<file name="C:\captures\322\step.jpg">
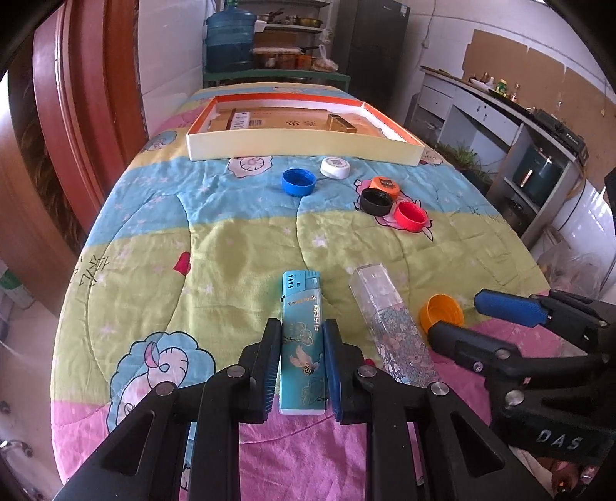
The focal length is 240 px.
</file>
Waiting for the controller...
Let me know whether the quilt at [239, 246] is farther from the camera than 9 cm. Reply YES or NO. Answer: YES
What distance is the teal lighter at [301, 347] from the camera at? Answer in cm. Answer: About 11.5 cm.
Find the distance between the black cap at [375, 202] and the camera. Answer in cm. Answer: The camera is 20.4 cm from the black cap at [375, 202].
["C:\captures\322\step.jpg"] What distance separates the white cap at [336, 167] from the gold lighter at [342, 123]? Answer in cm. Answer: 13.7 cm or so.
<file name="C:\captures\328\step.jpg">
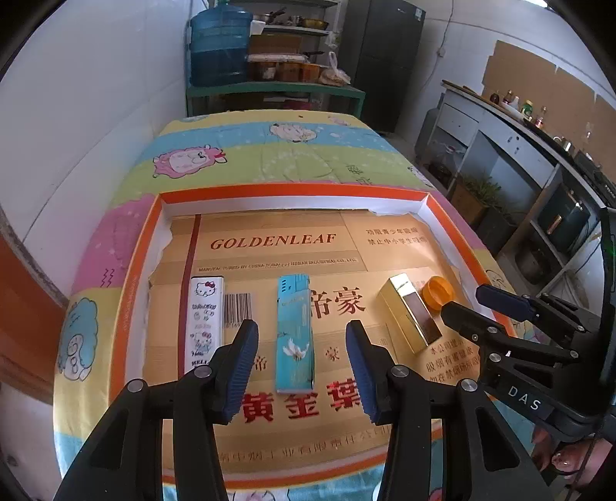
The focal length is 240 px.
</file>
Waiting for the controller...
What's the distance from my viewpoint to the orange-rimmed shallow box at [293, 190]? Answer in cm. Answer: I'd say 22.3 cm.
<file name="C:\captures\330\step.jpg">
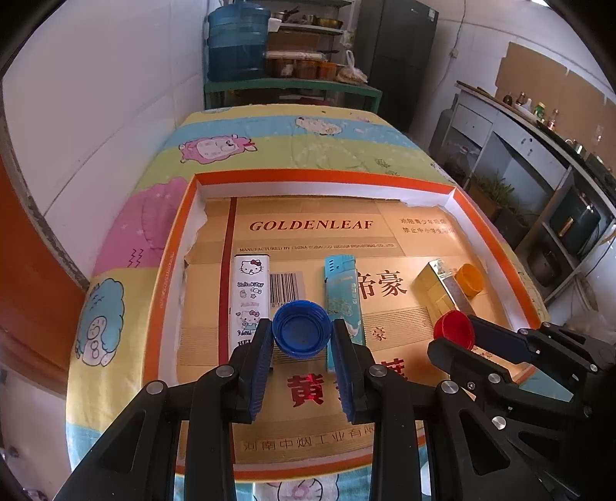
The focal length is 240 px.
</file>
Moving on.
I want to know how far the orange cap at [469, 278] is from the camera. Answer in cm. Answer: It's 18.1 cm away.
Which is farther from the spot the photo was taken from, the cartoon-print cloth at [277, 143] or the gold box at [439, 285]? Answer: I'd go with the cartoon-print cloth.
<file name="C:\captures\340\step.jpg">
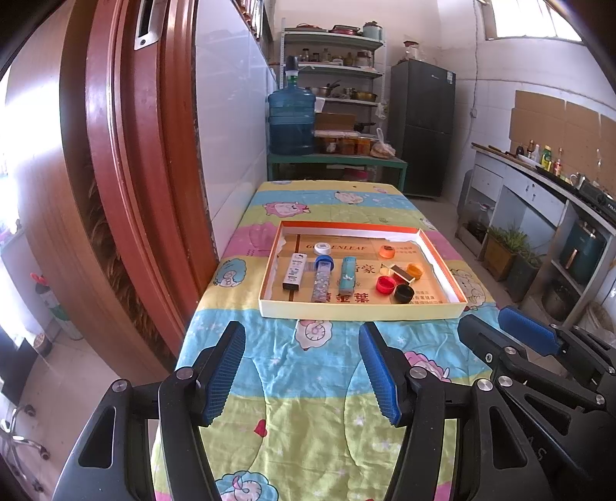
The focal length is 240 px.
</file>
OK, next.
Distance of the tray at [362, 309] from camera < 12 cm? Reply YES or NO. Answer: NO
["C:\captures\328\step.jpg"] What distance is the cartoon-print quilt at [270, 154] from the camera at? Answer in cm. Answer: Somewhere near 32.5 cm.
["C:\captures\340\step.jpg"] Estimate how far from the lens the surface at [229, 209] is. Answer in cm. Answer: I'd estimate 48.5 cm.
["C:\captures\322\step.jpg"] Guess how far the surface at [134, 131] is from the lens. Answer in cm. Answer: I'd say 23.8 cm.
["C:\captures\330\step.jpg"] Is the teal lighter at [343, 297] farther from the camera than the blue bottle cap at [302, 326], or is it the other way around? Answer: The teal lighter.
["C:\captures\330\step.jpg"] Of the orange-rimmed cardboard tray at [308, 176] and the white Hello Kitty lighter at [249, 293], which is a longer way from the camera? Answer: The orange-rimmed cardboard tray is further.
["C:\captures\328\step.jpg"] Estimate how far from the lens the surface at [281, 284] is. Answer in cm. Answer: It's 16.9 cm away.
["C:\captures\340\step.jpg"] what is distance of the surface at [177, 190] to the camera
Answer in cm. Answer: Close to 26.6 cm.
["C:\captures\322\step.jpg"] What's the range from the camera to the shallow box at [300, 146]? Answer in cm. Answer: Maybe 24.7 cm.
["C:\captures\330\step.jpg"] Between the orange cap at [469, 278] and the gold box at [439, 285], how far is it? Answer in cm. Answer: Somewhere around 5.2 cm.
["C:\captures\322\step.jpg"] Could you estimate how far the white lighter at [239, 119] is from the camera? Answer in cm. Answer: Looks like 28.9 cm.
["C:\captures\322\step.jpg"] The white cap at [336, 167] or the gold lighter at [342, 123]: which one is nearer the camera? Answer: I'd say the white cap.
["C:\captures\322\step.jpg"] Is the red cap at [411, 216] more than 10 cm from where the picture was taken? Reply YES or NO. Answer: YES
